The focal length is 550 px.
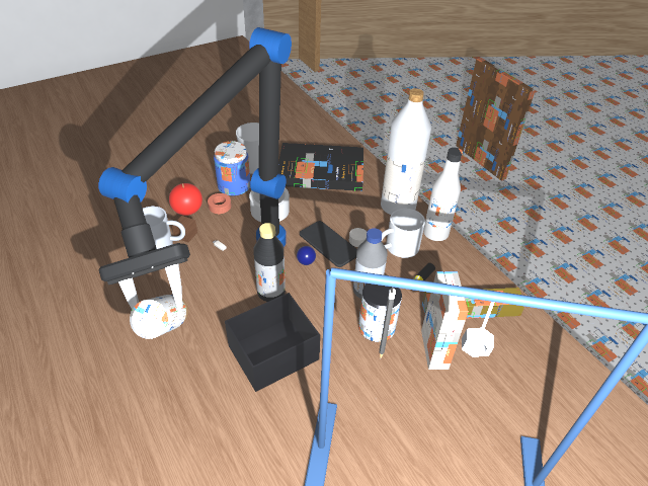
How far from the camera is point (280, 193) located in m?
1.158

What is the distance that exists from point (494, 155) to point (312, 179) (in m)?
1.605

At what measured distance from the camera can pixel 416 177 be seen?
1.275 metres

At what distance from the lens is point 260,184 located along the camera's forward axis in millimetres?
1129

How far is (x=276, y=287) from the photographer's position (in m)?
1.122

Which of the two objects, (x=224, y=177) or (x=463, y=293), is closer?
(x=463, y=293)

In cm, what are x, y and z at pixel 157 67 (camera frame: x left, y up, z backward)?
(55.8, 58.9, -185.0)

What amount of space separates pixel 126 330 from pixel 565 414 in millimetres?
835

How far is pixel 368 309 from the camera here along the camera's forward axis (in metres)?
1.028

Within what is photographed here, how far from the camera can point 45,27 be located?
1.681 meters

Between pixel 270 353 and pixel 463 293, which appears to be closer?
pixel 463 293

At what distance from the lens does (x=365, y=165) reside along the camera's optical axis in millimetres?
1493

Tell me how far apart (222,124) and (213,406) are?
909 millimetres

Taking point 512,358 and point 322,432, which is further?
point 512,358

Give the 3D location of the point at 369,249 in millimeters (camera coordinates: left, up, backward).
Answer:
(-87, -13, -1074)

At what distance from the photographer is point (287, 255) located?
1246 mm

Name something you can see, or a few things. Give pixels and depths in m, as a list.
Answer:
- bottle (443, 198): 1.205 m
- ball (306, 255): 1.196 m
- box (443, 324): 0.945 m
- jar (232, 168): 1.321 m
